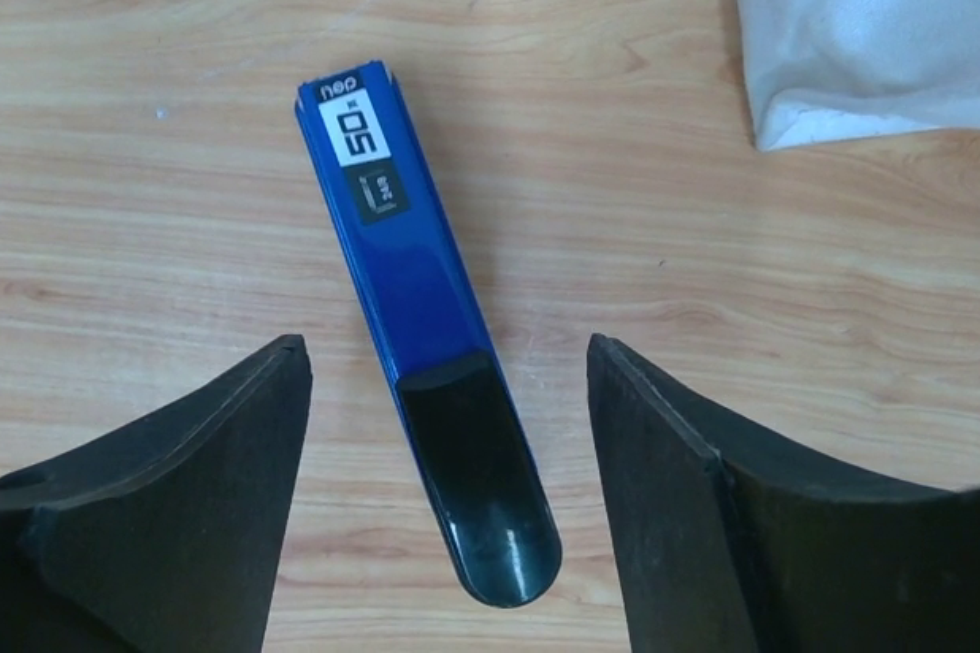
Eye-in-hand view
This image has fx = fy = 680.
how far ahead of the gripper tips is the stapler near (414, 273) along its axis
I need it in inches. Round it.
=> about 1 inch
